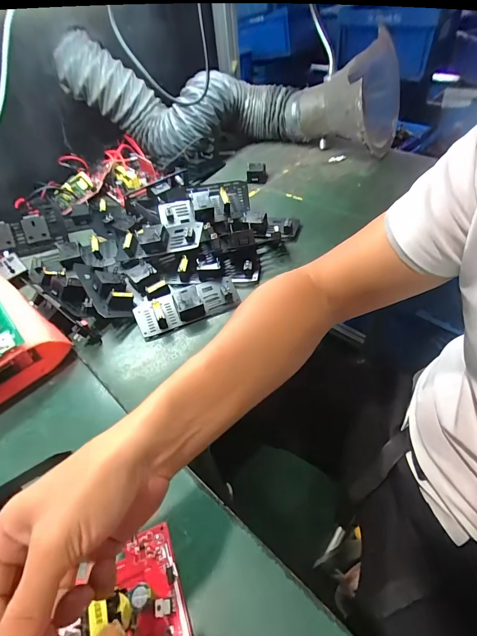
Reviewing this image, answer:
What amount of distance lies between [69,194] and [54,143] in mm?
198

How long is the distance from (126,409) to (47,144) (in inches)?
26.94

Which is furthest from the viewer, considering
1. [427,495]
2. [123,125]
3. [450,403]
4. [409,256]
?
[123,125]

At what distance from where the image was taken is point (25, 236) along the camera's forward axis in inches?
22.73

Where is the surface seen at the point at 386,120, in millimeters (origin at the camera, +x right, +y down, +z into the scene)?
(326, -434, 728)

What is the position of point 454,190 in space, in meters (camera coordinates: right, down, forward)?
(0.159, -0.094, 0.243)

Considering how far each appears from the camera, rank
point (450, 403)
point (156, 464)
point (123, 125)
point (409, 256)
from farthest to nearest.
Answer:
1. point (123, 125)
2. point (450, 403)
3. point (409, 256)
4. point (156, 464)

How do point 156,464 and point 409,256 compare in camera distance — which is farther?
point 409,256

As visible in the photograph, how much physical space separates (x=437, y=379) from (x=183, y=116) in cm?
64.9

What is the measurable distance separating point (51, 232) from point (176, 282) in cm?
27.1

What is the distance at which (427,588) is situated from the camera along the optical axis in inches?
14.99

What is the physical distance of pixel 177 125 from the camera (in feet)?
2.225

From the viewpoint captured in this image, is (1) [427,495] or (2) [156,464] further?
(1) [427,495]

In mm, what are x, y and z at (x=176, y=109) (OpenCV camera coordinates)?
(-124, -415, 659)

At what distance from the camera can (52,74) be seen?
607mm

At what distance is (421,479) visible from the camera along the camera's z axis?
1.344 ft

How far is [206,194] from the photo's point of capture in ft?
1.881

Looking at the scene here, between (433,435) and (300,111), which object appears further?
(300,111)

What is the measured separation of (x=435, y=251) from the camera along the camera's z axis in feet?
0.864

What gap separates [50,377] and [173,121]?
1.839 feet

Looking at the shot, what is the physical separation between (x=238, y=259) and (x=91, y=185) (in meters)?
0.359

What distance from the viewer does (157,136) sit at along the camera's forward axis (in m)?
0.716

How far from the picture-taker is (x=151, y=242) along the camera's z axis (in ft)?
1.597
